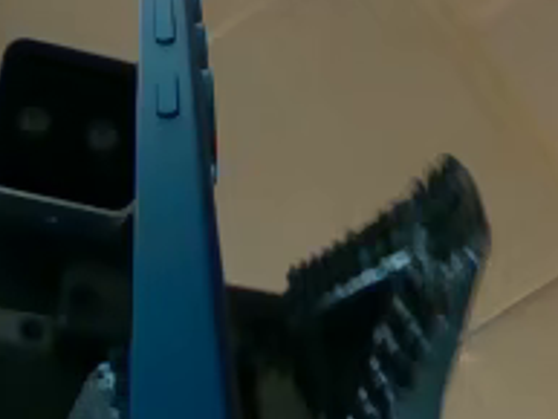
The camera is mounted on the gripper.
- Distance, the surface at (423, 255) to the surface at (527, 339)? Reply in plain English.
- It's about 0.859 meters.
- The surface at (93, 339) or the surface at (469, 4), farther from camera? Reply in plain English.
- The surface at (469, 4) is more distant.
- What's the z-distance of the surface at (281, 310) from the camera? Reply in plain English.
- 0.207 meters from the camera.
